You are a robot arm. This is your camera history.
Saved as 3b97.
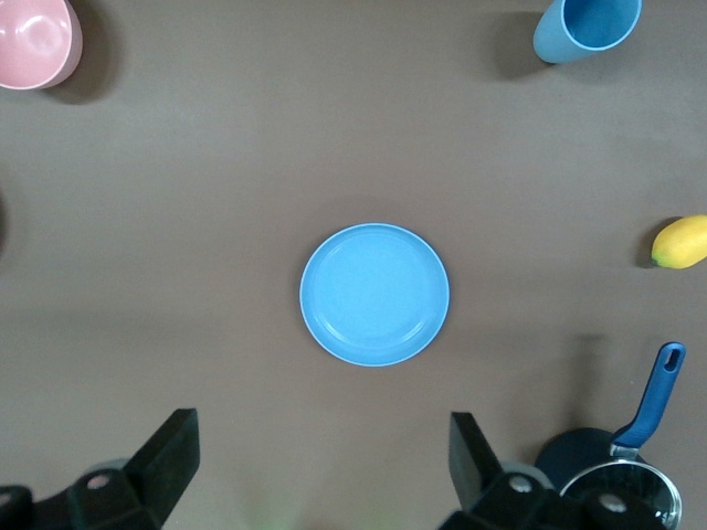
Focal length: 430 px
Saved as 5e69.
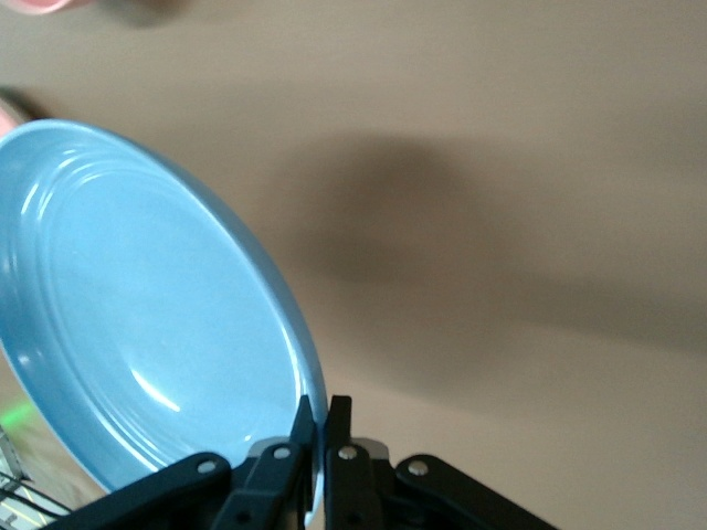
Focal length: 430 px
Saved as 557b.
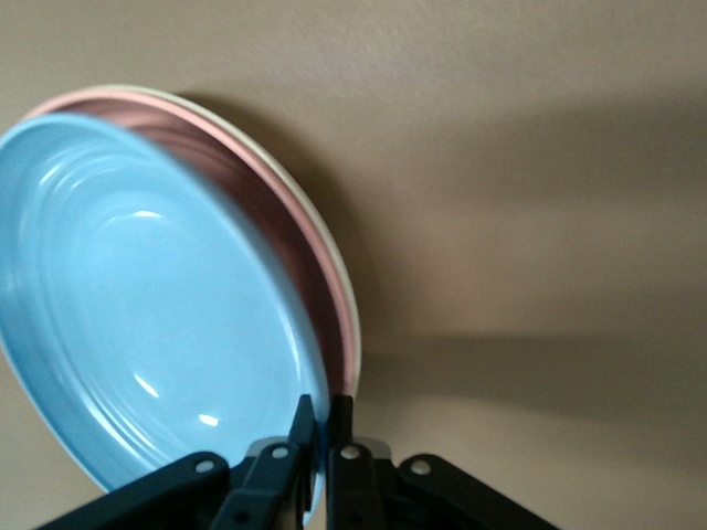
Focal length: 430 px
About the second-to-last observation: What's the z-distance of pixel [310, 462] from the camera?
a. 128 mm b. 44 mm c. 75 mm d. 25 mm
a. 128 mm
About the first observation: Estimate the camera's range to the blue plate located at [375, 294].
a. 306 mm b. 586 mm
b. 586 mm
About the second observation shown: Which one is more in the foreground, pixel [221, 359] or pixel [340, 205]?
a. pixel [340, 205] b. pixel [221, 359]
b. pixel [221, 359]
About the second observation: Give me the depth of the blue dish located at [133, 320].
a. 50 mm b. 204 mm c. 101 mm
b. 204 mm
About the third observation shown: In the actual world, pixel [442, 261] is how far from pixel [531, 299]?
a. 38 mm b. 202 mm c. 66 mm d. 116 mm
a. 38 mm
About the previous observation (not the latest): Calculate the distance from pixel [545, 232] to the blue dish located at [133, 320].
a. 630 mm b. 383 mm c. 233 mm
c. 233 mm
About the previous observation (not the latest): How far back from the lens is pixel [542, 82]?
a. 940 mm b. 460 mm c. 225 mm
c. 225 mm
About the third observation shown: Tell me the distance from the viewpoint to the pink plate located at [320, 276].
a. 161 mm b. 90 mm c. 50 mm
a. 161 mm
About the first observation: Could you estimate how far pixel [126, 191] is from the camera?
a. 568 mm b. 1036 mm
a. 568 mm
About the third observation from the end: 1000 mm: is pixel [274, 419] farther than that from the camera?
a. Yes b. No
b. No
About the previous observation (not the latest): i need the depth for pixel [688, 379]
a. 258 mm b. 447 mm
a. 258 mm
